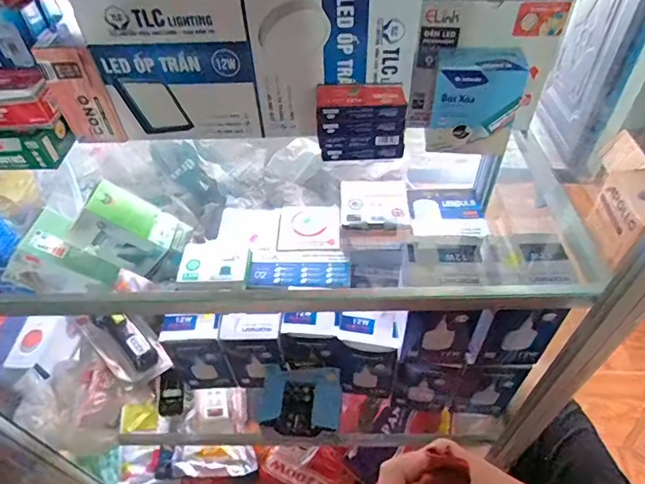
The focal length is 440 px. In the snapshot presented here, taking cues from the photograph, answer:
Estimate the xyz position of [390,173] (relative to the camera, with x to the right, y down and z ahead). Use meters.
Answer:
(0.223, -0.224, 1.440)

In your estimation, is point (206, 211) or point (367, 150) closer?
point (367, 150)

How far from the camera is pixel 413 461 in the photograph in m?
0.329

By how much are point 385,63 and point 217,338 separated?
423mm

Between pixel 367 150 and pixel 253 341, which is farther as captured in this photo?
pixel 253 341

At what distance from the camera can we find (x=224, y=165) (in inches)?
58.71

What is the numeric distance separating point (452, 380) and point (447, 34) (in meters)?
0.445

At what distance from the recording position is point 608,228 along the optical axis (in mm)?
1323

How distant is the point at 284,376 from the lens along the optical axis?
2.234 feet

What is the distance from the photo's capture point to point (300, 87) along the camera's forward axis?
1.747ft

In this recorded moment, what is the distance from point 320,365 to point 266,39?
44.8 centimetres

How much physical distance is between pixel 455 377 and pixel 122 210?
0.589 meters

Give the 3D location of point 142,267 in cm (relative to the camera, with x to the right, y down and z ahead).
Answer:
(-32.9, 4.7, 80.7)

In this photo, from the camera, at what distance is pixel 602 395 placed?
110.4 centimetres

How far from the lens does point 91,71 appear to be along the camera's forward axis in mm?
513

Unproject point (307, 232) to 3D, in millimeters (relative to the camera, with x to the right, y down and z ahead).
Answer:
(-26, -17, 749)

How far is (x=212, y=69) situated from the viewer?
514 millimetres

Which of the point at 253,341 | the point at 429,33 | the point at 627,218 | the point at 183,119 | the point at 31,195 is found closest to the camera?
the point at 429,33

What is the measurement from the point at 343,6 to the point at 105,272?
60.3cm

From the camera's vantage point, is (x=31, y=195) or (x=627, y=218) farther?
(x=31, y=195)

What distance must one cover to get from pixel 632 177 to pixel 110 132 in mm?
1325

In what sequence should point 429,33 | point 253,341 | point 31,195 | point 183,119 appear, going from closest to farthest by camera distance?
point 429,33 < point 183,119 < point 253,341 < point 31,195

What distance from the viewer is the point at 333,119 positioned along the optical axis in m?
0.503
